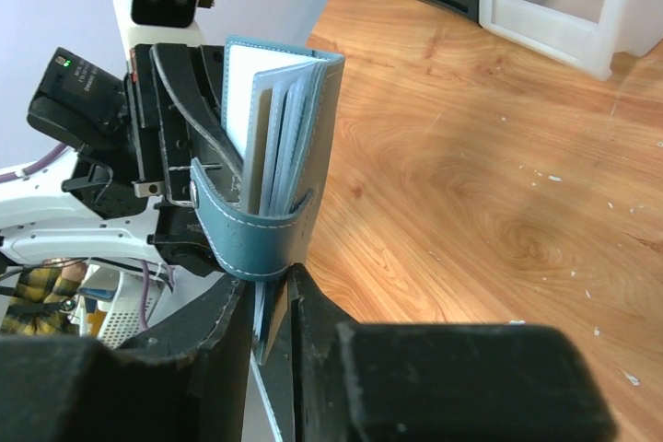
Distance from the jaw tips to the white bin at (578, 31) along the approach axis? (in cm) Return JSON. -> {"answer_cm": 15.4}
From the wrist camera, does the white bin at (578, 31) show up left or right of the gripper? Return JSON. -> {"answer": "right"}
